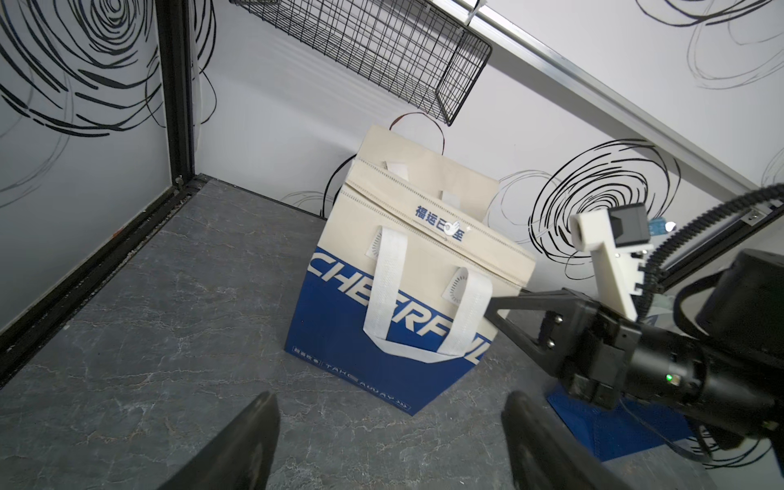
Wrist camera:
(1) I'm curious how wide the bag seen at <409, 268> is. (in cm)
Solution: 19.1 cm
